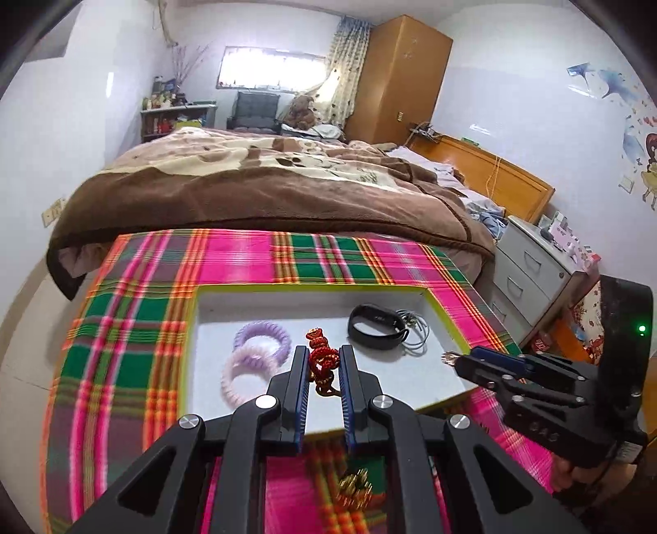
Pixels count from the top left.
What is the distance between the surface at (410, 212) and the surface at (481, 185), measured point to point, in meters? approximately 1.02 m
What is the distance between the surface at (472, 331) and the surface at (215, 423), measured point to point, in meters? approximately 0.36 m
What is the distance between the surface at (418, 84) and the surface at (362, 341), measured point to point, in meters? approximately 2.49 m
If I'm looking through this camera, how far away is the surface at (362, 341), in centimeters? approximately 26 cm
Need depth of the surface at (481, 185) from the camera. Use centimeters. approximately 137 cm
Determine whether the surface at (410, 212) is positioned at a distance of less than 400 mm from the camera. no
